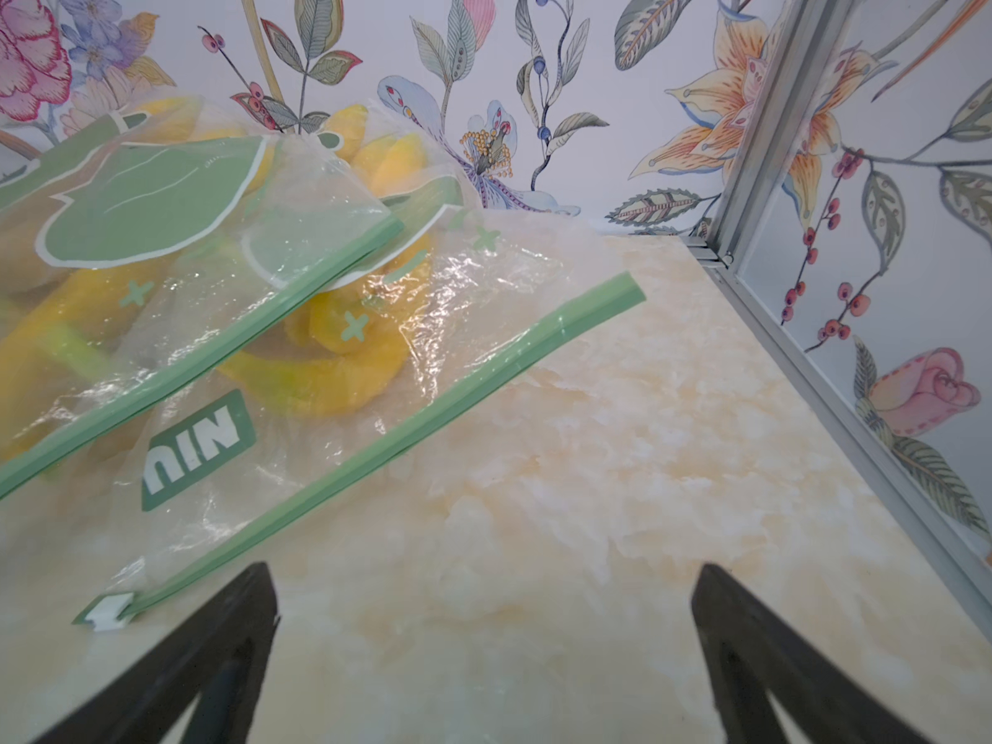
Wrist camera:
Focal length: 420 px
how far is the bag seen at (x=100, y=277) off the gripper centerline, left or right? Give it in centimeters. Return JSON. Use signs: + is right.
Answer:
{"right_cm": -18}
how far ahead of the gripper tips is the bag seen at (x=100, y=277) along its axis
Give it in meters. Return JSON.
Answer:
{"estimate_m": 0.12}
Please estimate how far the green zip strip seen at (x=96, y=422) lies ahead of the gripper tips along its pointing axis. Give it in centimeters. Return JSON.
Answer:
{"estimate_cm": 6}
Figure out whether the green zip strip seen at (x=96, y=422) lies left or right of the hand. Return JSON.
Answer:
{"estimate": "left"}
